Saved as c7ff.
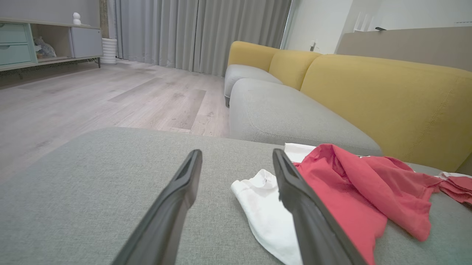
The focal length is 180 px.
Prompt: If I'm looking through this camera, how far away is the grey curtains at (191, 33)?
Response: 3.13 m

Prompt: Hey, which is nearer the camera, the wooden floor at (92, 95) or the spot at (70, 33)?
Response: the wooden floor at (92, 95)

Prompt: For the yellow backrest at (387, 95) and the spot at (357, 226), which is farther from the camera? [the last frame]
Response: the yellow backrest at (387, 95)

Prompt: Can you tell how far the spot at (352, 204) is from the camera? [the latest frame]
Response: 0.26 m

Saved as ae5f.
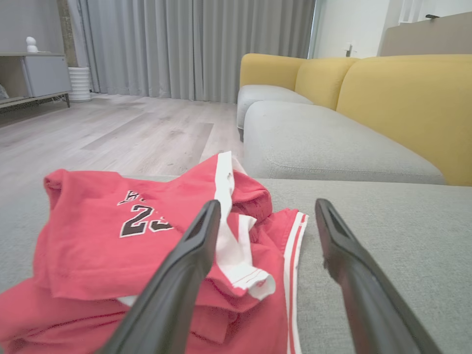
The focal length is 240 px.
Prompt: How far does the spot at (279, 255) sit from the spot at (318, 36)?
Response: 3.39 m

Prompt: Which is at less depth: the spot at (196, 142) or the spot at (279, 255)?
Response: the spot at (279, 255)

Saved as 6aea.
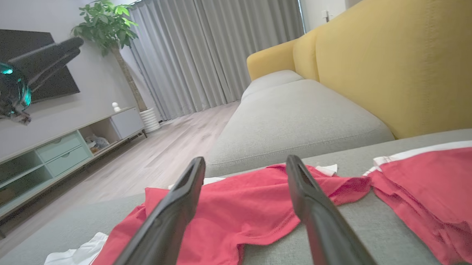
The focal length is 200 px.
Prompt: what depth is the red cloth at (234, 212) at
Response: 0.24 m

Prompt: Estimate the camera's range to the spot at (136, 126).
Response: 2.85 m

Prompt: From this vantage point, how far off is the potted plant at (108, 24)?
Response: 2.86 m

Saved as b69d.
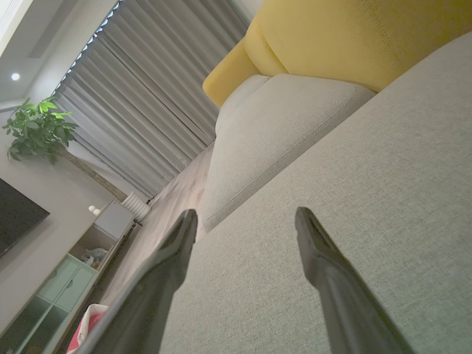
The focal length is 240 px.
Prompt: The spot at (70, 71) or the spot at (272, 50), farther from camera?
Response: the spot at (70, 71)

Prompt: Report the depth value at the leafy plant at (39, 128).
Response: 2.84 m

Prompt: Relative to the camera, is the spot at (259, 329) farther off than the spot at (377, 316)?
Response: yes

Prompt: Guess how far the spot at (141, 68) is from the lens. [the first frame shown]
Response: 2.77 m

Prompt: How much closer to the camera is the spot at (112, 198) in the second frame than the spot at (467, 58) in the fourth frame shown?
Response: 0.09 m

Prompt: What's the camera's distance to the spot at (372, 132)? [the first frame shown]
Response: 0.80 m

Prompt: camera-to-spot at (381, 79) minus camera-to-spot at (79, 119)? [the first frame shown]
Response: -0.29 m

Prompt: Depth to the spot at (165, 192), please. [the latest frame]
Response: 3.58 m

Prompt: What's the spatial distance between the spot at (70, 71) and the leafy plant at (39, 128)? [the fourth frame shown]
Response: 1.04 m

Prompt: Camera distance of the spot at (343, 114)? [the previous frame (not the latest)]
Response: 0.59 m

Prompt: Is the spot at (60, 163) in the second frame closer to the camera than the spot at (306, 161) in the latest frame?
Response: no

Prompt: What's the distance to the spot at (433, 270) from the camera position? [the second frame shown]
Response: 0.21 m

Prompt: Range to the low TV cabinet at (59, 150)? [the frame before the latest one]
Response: 1.86 m

